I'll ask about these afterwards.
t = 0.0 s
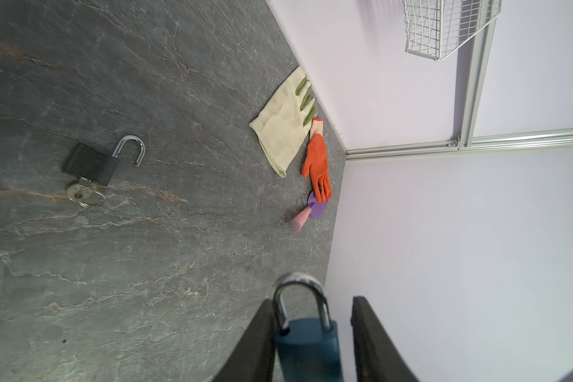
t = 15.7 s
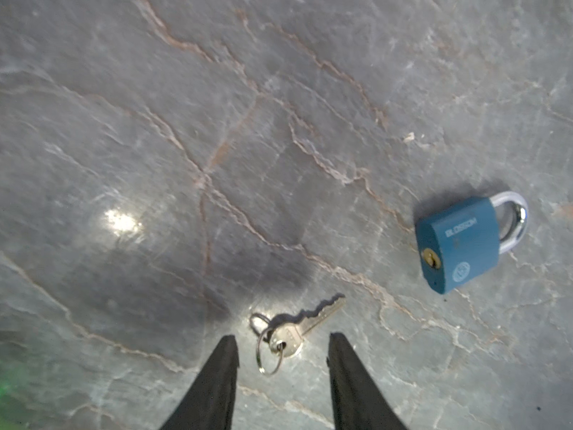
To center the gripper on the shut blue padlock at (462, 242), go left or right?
right
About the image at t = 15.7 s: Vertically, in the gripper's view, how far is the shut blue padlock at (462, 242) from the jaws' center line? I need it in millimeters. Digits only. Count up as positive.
+24
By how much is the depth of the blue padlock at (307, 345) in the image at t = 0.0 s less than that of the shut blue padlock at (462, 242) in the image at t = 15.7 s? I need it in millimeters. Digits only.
36
